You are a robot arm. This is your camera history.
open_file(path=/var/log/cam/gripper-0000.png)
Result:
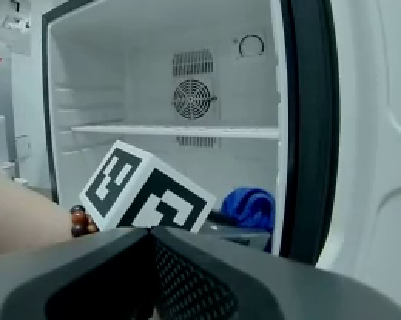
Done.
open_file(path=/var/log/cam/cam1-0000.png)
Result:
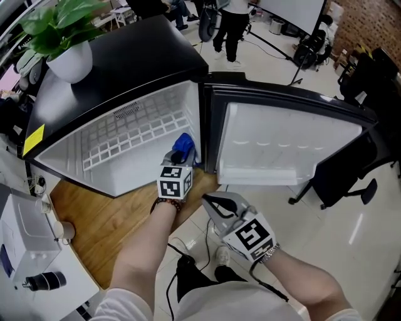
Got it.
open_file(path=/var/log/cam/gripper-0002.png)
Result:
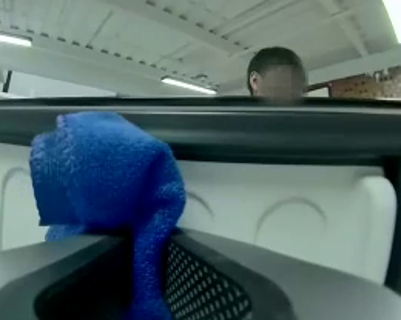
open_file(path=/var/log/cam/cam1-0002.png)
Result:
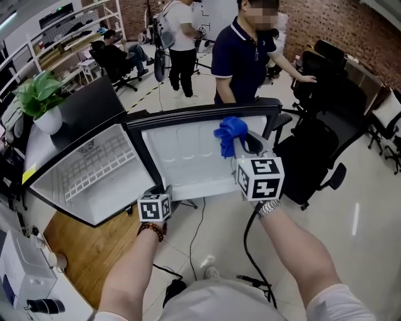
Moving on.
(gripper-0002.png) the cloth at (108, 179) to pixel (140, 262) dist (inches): 1.7
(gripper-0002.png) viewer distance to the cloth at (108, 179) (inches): 3.6
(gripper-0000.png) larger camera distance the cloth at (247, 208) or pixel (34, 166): pixel (34, 166)
